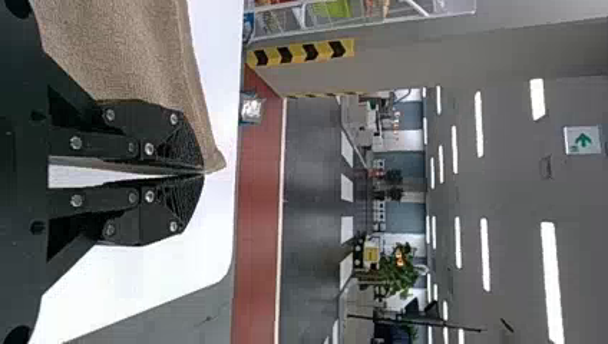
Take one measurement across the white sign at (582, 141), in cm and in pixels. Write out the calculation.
Physical span: about 22.1 cm
Edge pixels: (582, 126), (582, 154)
Span in pixels = 154 - 126 = 28 px
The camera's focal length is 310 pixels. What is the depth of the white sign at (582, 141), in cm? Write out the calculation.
Distance = focal length * physical span / span in pixels = 310 * 22.1 / 28 = 244.7 cm
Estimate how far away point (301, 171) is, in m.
3.754
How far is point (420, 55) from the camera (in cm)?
215.8
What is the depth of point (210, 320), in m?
1.804
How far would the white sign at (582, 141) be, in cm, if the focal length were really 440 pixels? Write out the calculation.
Distance = focal length * physical span / span in pixels = 440 * 22.1 / 28 = 347.3 cm
